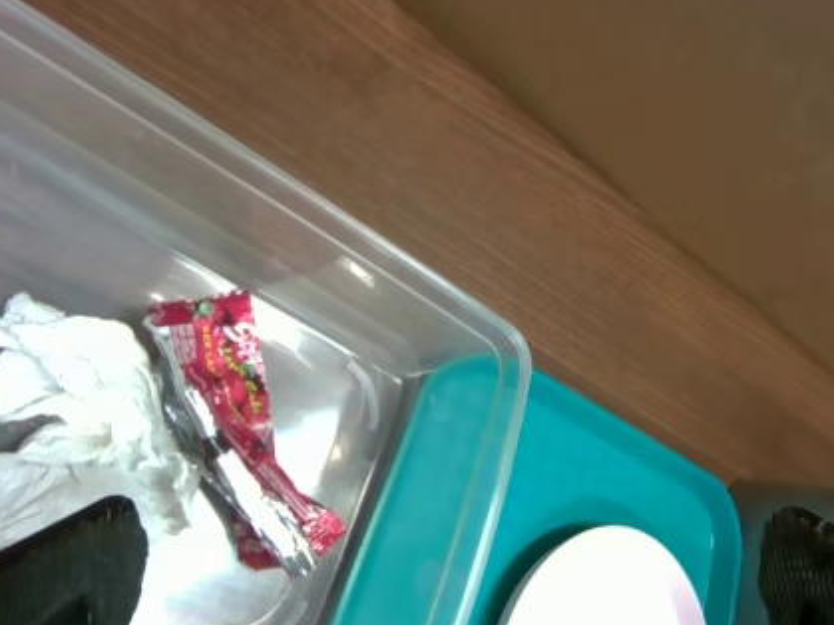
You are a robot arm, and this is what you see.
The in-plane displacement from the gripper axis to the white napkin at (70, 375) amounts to 16.1 centimeters left and 7.3 centimeters down.
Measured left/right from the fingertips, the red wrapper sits 11.3 centimeters left.
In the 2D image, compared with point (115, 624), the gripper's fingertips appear higher.
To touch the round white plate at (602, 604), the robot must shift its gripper 9.5 centimeters right, 28.5 centimeters down and 21.8 centimeters forward.
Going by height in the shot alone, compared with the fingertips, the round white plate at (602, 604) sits lower.
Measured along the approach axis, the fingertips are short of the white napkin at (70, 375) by 15.7 centimeters.
